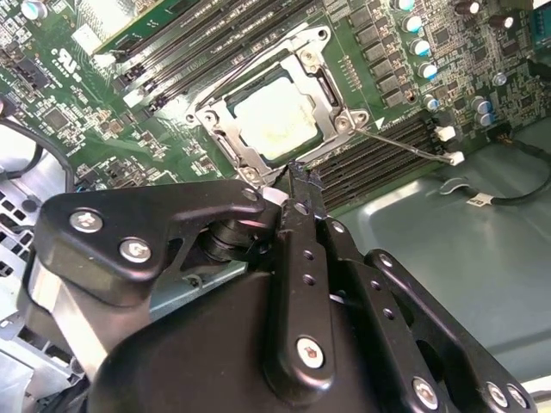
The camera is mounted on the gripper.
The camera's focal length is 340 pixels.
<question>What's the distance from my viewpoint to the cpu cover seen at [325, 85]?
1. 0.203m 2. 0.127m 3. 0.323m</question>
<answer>1</answer>
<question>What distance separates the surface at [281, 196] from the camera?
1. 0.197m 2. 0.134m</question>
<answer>2</answer>
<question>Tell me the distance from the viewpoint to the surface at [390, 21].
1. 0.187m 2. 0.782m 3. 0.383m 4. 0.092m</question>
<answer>1</answer>
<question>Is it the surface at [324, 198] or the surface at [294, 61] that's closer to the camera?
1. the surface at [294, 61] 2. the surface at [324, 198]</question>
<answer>1</answer>
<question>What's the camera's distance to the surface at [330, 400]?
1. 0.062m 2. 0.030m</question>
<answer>1</answer>
